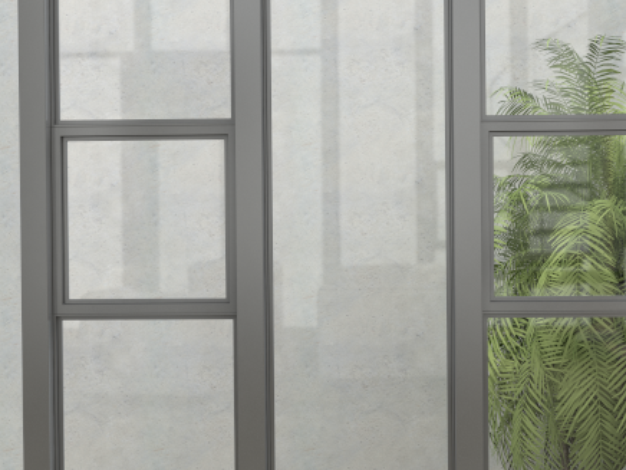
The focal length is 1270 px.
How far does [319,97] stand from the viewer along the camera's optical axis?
17.8 ft

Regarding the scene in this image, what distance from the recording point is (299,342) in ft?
17.9

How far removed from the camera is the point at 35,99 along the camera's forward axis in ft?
17.7

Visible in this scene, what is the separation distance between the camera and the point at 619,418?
17.7 ft

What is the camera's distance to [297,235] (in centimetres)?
545

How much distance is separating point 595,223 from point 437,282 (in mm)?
714

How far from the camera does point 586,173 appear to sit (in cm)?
537

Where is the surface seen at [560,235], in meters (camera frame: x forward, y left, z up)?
(5.38, -1.05, 0.00)

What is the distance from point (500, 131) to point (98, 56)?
68.9 inches

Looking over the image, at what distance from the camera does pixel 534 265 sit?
5390mm

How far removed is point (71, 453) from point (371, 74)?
2.08m

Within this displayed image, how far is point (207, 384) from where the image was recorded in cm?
550

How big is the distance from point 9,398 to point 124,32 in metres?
1.66

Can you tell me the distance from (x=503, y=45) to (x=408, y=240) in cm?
92

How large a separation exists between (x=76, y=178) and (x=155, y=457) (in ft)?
4.09

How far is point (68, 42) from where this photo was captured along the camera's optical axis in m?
5.49

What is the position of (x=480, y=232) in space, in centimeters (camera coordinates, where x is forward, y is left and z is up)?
(529, -70, 1)

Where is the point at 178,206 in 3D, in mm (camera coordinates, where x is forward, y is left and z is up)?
(5480, 575, 124)
